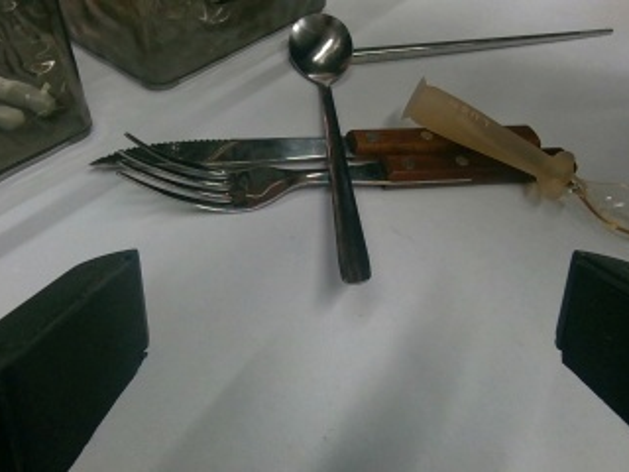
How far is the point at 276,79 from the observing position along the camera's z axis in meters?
0.228

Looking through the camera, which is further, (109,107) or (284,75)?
(284,75)

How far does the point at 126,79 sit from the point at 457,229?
0.174m

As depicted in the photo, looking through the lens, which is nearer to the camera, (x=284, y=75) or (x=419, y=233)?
(x=419, y=233)

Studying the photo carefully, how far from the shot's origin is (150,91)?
0.208 m

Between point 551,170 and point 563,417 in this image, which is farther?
point 551,170

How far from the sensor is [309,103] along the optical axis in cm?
22.0

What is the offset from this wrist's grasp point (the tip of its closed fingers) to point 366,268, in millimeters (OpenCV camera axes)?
(8, 3, 26)

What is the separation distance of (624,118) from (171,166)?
0.261 meters

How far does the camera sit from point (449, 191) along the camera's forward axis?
192mm

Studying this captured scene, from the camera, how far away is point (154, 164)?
0.172m

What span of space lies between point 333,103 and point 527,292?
0.404ft

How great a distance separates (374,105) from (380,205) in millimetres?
73

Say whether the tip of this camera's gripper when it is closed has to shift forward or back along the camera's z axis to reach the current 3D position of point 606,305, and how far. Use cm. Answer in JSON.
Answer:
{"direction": "back", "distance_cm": 3.7}

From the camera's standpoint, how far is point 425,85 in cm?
19.0

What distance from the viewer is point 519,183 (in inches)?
7.97

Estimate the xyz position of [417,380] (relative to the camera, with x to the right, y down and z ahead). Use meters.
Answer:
(0.033, 0.046, 0.136)

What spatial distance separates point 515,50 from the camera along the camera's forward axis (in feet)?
0.960

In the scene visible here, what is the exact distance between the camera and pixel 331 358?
5.37 inches

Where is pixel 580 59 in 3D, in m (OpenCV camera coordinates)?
(0.186, -0.123, 0.296)

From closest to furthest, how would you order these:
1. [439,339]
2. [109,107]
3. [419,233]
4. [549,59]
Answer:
[439,339]
[419,233]
[109,107]
[549,59]

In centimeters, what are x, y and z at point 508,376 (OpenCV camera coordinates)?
(6.4, 4.6, 14.0)

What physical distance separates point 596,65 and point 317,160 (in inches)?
9.40

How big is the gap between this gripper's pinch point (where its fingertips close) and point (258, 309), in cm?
4.4

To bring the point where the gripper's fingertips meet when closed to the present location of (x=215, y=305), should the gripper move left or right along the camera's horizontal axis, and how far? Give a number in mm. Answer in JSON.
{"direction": "left", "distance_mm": 42}

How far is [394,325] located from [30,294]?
120mm

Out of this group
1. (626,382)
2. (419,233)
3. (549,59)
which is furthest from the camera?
(549,59)
